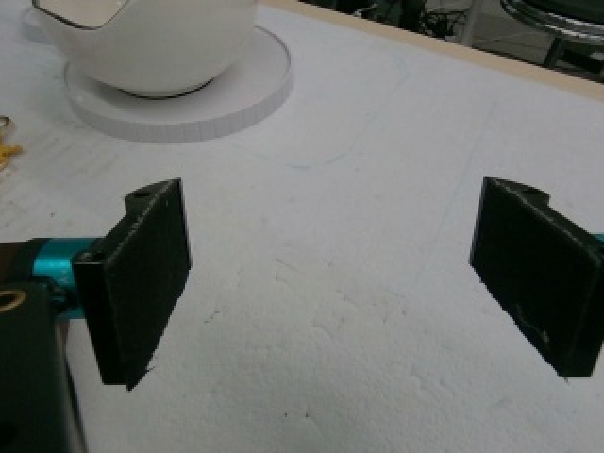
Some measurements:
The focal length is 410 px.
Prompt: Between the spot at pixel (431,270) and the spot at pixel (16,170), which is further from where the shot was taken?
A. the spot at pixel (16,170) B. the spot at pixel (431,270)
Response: A

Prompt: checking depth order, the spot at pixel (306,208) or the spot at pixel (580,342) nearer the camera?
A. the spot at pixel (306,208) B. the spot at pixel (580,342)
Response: B

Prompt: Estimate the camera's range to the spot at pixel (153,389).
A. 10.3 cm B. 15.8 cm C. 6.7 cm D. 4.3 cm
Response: B

